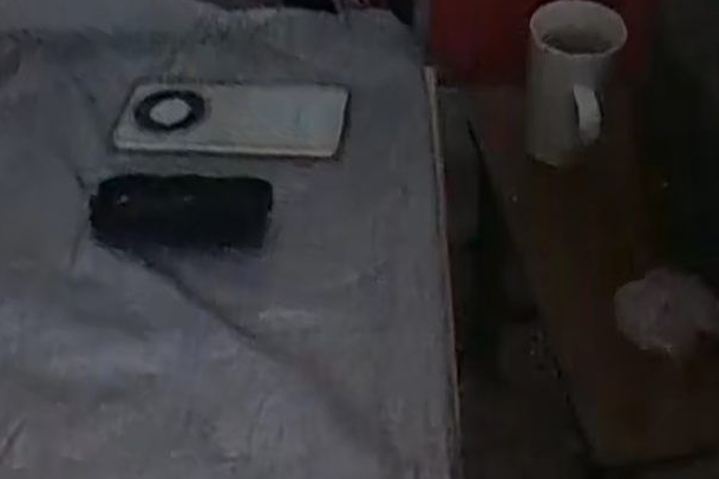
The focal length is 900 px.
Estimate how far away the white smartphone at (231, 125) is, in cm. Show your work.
Opposite edges: (118, 119), (344, 122)
True size across the view ≈ 16.0 cm
Size in the image = √((344 − 118)² + (122 − 119)²) = 226 px
Distance = focal length × true size / size in the image = 900 × 16.0 / 226 = 63.7 cm
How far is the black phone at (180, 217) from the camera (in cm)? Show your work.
Opposite edges: (91, 206), (268, 215)
True size across the view ≈ 10.9 cm
Size in the image = √((268 − 91)² + (215 − 206)²) = 177 px
Distance = focal length × true size / size in the image = 900 × 10.9 / 177 = 55.4 cm
